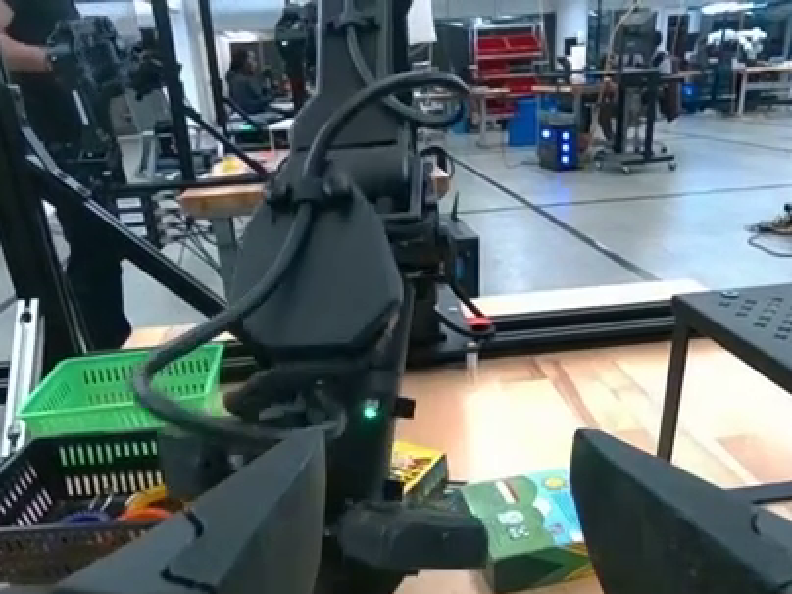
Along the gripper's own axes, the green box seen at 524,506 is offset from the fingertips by 69 mm to the right, 177 mm down and 243 mm forward.
